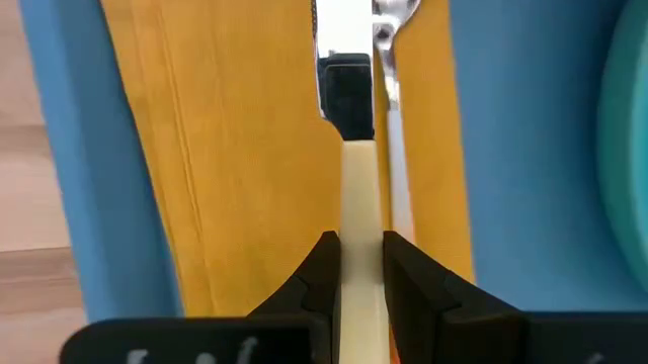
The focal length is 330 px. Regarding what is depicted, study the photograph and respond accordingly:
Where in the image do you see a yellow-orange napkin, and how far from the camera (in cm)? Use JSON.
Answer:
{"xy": [233, 152], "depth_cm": 12.5}

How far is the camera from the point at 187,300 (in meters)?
0.130

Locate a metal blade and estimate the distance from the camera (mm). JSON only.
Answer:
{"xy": [342, 36], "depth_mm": 97}

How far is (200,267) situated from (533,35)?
172mm

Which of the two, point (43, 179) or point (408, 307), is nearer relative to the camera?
point (408, 307)

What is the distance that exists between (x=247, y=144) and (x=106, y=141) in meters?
0.051

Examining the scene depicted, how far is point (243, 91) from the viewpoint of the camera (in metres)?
0.123

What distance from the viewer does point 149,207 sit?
0.129 metres

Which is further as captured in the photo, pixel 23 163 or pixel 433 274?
pixel 23 163

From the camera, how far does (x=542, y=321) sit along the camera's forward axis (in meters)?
0.035

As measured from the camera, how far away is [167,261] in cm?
13.2

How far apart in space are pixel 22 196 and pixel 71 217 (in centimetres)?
3.0

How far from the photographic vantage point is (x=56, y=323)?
13.9 cm

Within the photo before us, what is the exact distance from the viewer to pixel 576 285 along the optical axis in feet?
0.538

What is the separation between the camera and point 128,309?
12.8 centimetres

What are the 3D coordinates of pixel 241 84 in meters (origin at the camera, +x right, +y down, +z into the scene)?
(-0.032, -0.038, 0.122)

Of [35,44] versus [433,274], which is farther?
[35,44]

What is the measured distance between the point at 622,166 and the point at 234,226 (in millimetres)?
154

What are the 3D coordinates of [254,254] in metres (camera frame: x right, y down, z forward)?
(-0.029, 0.028, 0.131)
